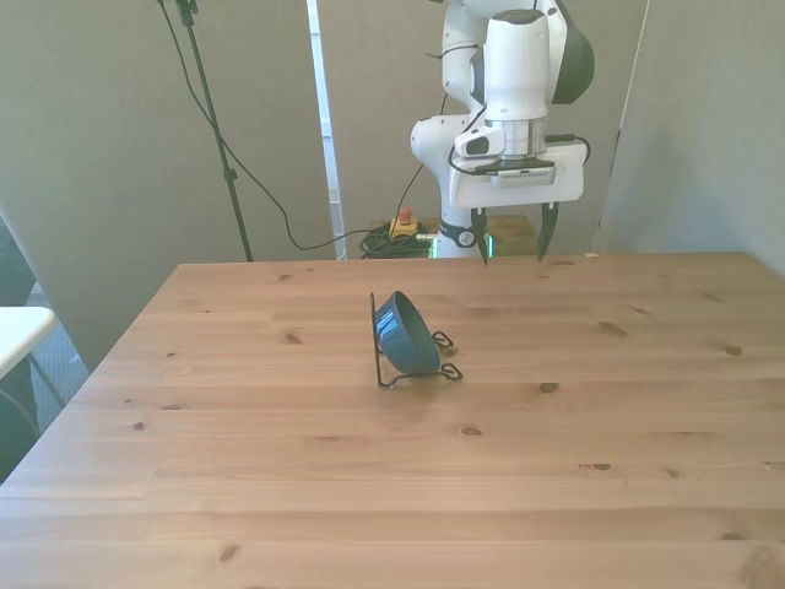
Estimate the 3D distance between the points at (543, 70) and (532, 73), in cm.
1.8
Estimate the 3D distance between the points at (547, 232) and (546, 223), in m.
0.01
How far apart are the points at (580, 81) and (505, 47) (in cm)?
15.4
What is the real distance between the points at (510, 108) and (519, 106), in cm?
1.1
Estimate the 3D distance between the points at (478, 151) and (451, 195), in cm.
7.5
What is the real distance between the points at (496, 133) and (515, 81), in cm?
6.8
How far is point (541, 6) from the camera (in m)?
0.75
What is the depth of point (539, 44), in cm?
60.3
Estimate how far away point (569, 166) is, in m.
0.69
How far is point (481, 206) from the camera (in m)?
0.72
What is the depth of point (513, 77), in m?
0.62
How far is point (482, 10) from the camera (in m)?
0.82
